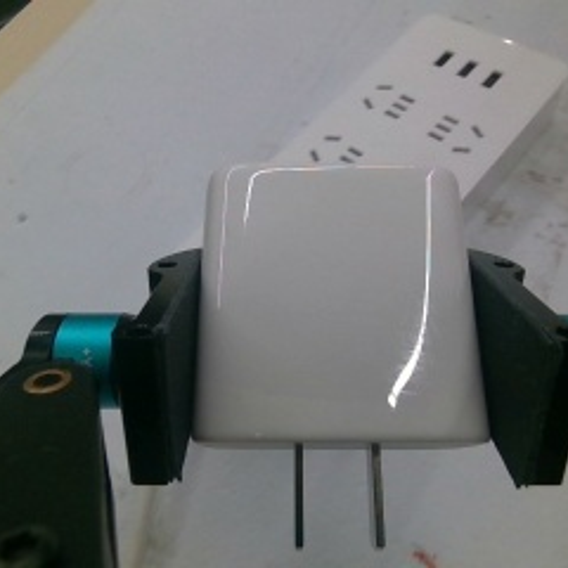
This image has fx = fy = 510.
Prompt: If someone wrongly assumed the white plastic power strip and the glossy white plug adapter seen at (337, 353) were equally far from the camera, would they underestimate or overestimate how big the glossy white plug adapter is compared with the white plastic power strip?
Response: overestimate

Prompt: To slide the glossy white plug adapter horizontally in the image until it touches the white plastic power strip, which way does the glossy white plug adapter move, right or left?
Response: right

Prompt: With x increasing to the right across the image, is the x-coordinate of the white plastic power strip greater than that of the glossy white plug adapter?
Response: yes

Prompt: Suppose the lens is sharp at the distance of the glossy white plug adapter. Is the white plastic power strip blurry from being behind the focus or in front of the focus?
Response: behind the focus

